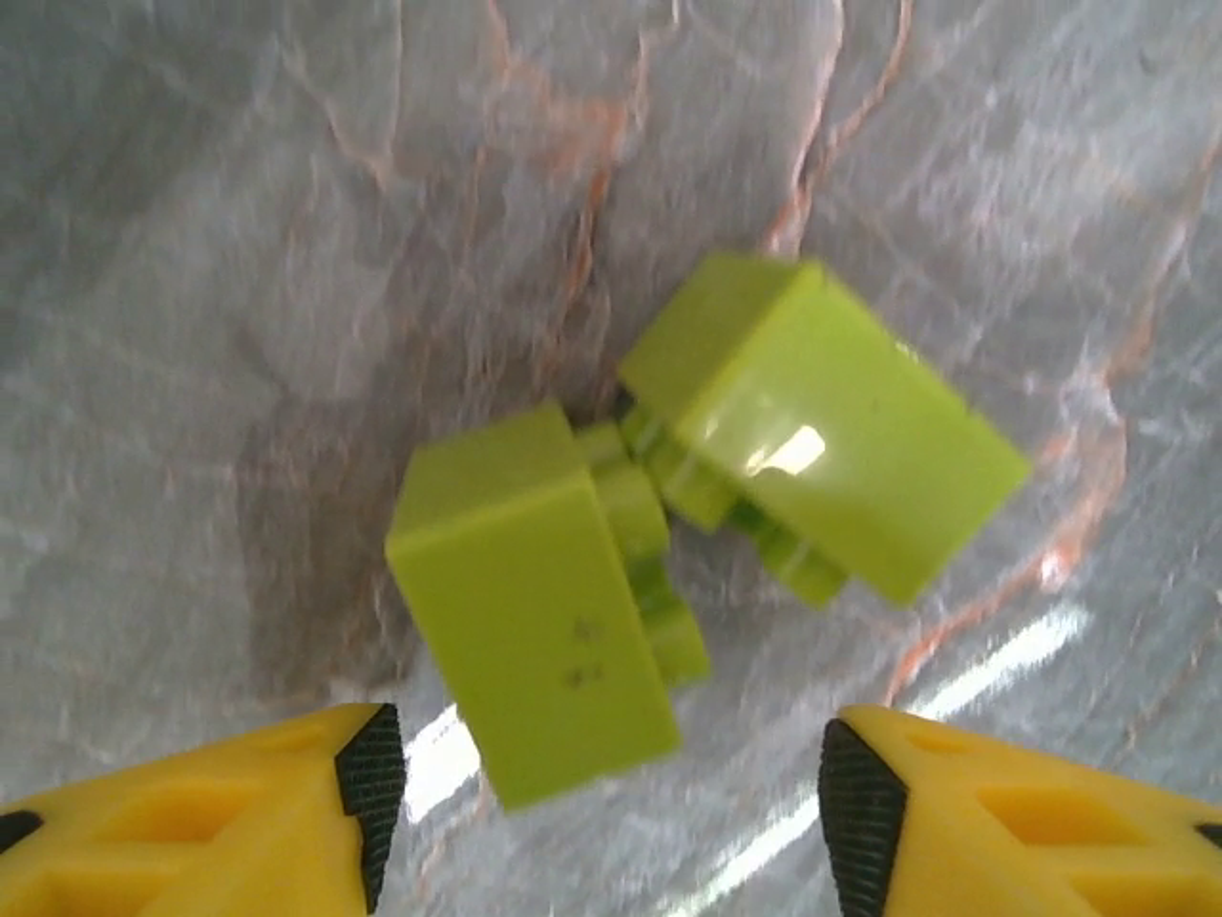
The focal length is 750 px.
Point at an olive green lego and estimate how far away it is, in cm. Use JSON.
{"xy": [787, 419], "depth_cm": 6.6}
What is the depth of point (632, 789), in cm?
11.3
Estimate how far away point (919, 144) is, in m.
0.09
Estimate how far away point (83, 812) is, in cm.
6.3
